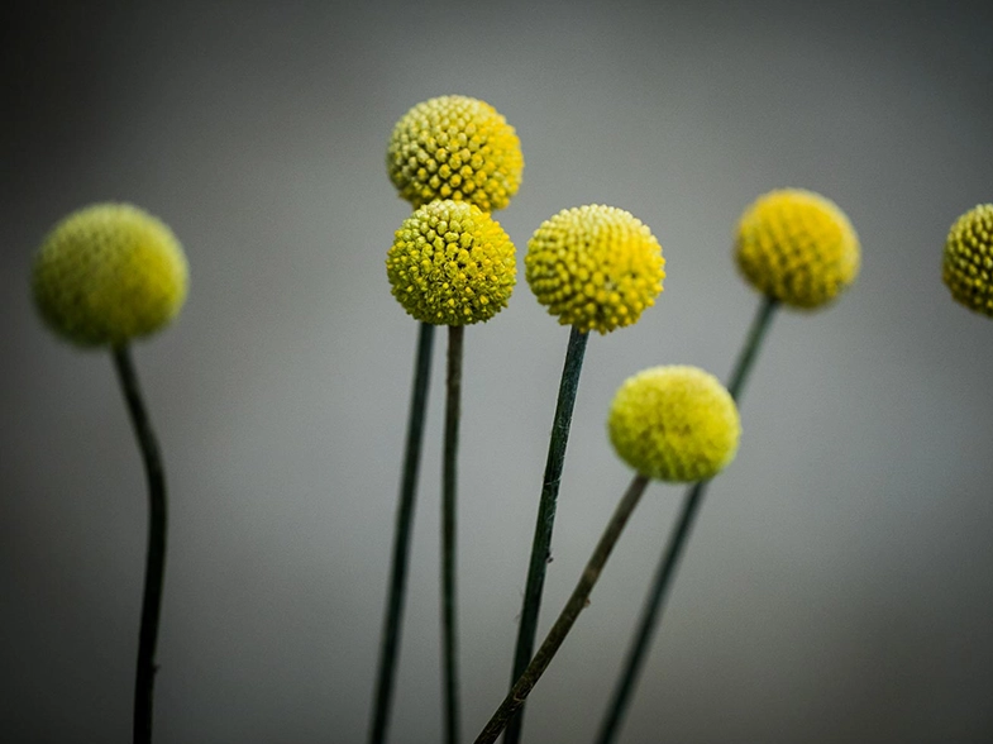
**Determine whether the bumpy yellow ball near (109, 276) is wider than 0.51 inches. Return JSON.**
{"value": true}

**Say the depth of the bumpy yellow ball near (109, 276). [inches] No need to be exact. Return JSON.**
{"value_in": 7}

